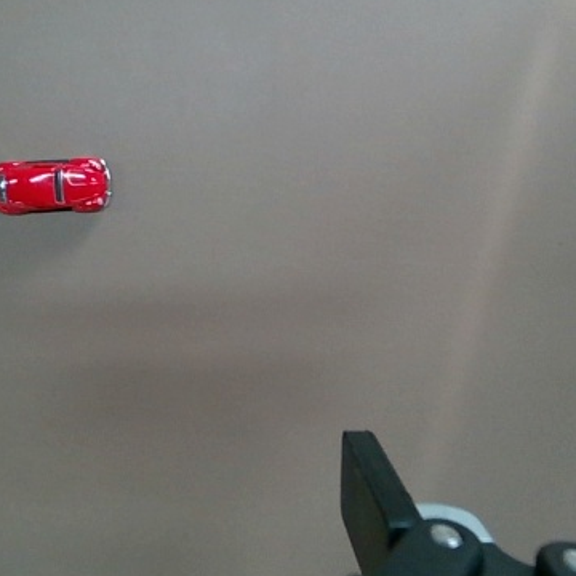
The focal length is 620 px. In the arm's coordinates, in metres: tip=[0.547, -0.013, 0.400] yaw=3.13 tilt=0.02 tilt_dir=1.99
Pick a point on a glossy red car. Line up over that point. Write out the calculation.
Glossy red car: pixel (23, 184)
Where the gripper would land: (185, 227)
Gap right in the picture ≈ -0.138 m
Gap up in the picture ≈ 0.044 m
Picture right, in the arm's axes = (cos(yaw), sin(yaw)) = (cos(3.13), sin(3.13)) = (-1.000, 0.012)
Picture up, in the arm's axes = (-sin(yaw), cos(yaw)) = (-0.012, -1.000)
Move = gap right × picture right + gap up × picture up = -0.138 × (-1.000, 0.012) + 0.044 × (-0.012, -1.000) = (0.137, -0.046) m
Goal = tip + move = (0.547, -0.013) + (0.137, -0.046) = (0.684, -0.059) m
Length of the move = √(0.137² + (-0.046)²) = 0.145 m
Lined up before moving (within 0.02 m)? 0.145 ≥ 0.02, so no
